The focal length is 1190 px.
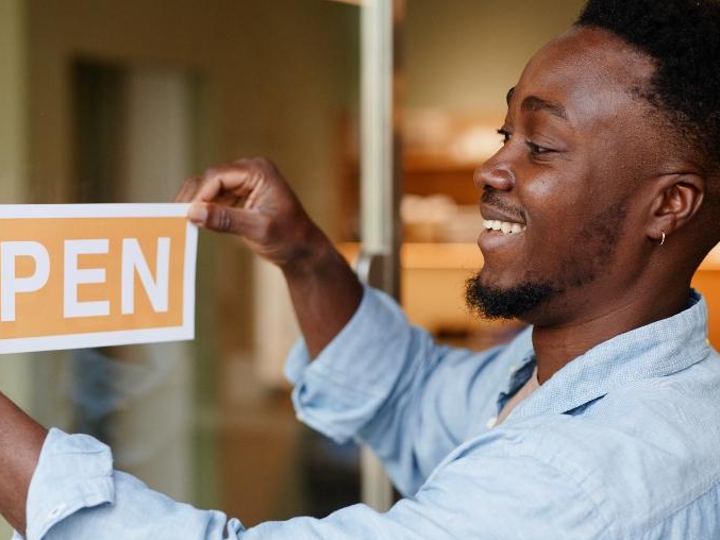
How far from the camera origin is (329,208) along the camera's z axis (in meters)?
2.55

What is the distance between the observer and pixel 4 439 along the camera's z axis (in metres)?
0.91

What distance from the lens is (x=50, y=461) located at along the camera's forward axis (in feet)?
2.96

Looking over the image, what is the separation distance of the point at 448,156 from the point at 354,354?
435 cm

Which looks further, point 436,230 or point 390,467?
point 436,230

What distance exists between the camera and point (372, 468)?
220 centimetres

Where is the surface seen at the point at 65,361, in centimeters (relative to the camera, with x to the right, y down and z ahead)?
(-37, 11, 146)

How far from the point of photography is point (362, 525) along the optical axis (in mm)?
976

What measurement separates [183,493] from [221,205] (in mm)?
781

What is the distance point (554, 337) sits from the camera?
4.31ft

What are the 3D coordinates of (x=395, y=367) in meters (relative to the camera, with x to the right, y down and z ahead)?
(0.05, 0.13, 1.61)

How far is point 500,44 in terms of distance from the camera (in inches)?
225

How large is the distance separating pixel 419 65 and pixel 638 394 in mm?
4810

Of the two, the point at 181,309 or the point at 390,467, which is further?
the point at 390,467

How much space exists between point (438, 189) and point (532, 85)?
4.70 metres

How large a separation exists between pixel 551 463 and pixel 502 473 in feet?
0.13

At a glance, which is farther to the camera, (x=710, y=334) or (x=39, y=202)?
(x=710, y=334)

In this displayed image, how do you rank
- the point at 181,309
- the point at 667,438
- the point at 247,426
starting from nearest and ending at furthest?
the point at 667,438
the point at 181,309
the point at 247,426

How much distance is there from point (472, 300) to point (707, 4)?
390 millimetres

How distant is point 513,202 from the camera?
1249 mm

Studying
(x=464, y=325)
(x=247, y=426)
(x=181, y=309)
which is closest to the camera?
(x=181, y=309)

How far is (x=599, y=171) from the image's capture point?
1.20 m

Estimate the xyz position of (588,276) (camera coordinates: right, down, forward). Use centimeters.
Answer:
(23, 1, 124)
